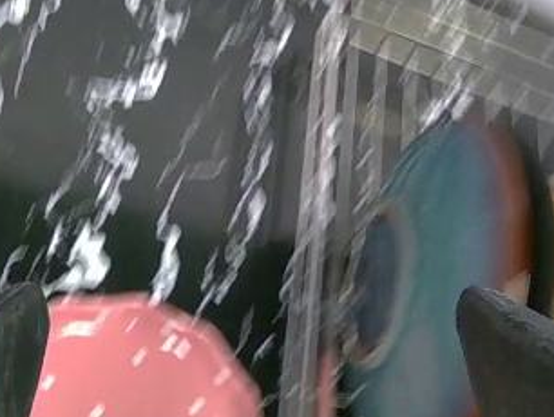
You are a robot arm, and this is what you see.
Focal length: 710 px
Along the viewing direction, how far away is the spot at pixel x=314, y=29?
The spot at pixel x=314, y=29 sits about 61.0 centimetres away.
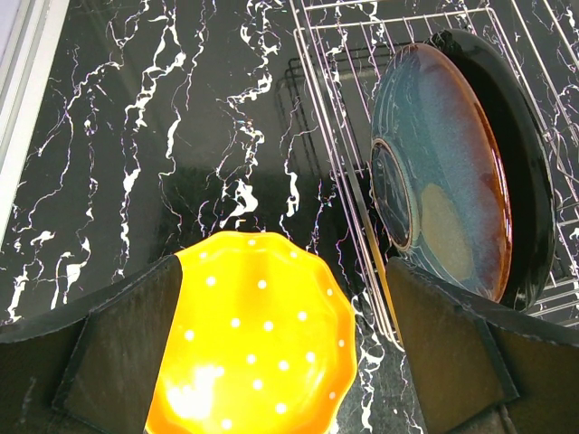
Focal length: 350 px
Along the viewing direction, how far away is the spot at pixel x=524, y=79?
The spot at pixel x=524, y=79 sits about 47.7 centimetres away.
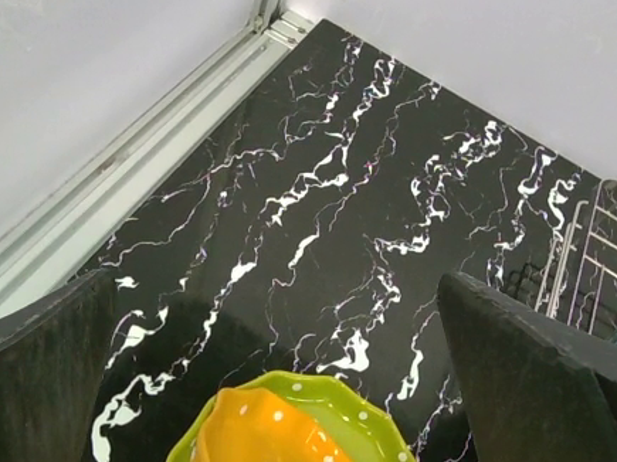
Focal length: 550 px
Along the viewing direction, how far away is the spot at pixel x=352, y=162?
The spot at pixel x=352, y=162 sits about 61.3 centimetres away.
